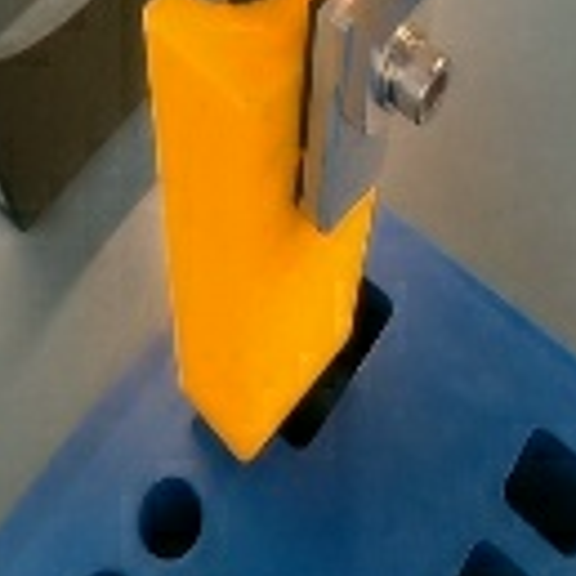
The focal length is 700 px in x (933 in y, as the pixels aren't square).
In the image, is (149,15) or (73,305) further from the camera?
(73,305)

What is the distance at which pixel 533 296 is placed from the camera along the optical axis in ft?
0.949

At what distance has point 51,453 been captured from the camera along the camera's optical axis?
260mm

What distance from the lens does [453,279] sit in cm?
23.2

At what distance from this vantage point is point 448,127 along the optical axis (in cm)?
32.7

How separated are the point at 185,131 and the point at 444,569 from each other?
117 millimetres

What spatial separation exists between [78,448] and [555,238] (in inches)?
8.10

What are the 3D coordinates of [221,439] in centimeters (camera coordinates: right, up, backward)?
(-2.0, -3.4, -20.9)

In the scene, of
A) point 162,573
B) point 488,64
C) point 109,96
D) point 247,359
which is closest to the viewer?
point 247,359

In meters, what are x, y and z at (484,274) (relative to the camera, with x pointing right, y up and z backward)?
(0.081, 0.004, -0.294)

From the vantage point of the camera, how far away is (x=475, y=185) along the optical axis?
313mm

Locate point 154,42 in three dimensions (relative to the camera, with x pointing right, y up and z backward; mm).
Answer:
(-25, 35, -130)

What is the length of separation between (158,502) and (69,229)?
0.428ft

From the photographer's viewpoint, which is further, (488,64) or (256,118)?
(488,64)

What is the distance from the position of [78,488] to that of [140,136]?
15.7 centimetres

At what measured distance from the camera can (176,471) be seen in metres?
0.205

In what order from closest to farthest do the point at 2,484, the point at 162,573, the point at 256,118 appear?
1. the point at 256,118
2. the point at 162,573
3. the point at 2,484

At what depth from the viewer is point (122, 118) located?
0.327 meters

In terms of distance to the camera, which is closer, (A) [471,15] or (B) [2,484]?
(B) [2,484]

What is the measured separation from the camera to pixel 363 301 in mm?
241

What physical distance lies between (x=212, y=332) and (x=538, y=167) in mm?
203

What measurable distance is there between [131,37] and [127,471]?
0.532 feet

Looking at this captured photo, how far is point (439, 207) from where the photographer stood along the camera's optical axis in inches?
12.12
